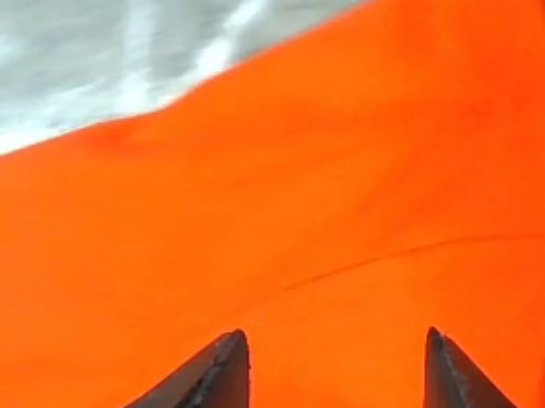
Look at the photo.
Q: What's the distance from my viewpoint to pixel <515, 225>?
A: ~254 mm
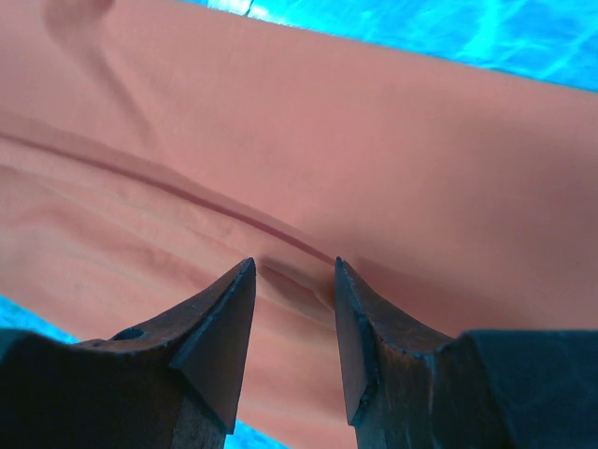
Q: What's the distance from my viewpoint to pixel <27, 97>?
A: ~198 mm
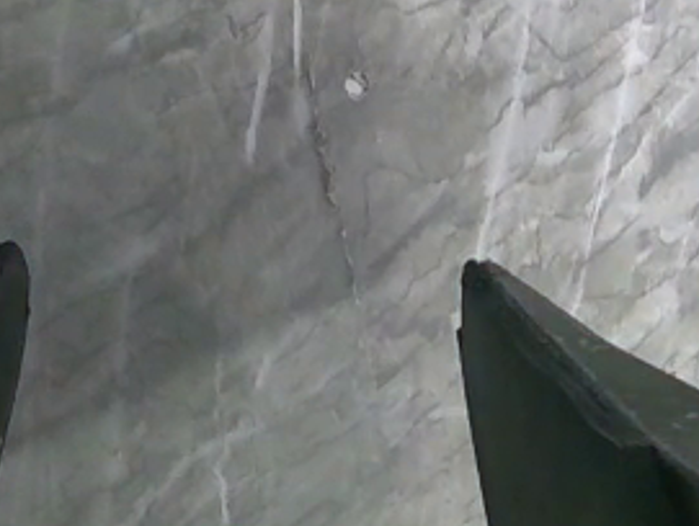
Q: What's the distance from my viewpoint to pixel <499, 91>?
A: ~190 mm
